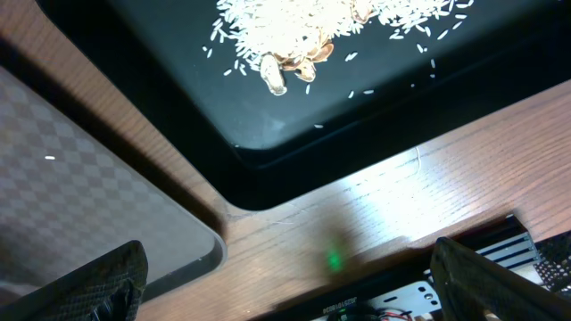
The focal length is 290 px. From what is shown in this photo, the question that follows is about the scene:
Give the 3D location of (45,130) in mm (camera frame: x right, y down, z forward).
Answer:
(-180, -22, 218)

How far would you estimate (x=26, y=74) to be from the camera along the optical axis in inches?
7.67

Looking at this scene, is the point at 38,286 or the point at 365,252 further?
the point at 38,286

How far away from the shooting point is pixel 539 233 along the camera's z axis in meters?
0.293

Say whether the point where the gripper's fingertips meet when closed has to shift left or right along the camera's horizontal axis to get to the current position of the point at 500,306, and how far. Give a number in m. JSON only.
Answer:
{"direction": "right", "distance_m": 0.048}

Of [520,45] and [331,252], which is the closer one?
[520,45]

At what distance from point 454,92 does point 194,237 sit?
0.260m

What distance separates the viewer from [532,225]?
0.936 feet

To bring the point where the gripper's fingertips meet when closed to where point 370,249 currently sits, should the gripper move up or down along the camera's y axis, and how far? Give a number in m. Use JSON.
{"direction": "down", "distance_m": 0.061}

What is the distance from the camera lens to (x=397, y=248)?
306 millimetres

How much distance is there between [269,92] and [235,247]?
0.589 feet

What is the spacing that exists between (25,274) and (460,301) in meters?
0.438

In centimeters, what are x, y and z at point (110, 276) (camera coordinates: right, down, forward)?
(-4.7, 3.2, 7.8)

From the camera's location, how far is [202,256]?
31.6cm

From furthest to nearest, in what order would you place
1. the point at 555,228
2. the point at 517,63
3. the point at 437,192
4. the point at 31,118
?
the point at 555,228 → the point at 437,192 → the point at 31,118 → the point at 517,63

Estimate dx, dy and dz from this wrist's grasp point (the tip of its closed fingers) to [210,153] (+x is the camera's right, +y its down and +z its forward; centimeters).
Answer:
(-5.1, -3.9, 11.0)

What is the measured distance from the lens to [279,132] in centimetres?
22.0

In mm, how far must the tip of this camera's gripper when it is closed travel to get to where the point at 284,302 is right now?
317

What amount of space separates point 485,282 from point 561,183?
0.268 m

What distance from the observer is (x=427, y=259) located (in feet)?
1.021

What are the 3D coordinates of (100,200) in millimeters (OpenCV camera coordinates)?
(-166, 37, 262)

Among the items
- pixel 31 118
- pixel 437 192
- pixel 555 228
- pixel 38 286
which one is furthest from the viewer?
pixel 38 286

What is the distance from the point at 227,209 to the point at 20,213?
7.70 inches

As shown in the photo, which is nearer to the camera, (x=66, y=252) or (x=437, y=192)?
(x=437, y=192)

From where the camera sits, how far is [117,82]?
15.6 cm

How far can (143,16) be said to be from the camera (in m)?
0.172

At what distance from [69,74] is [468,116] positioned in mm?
257
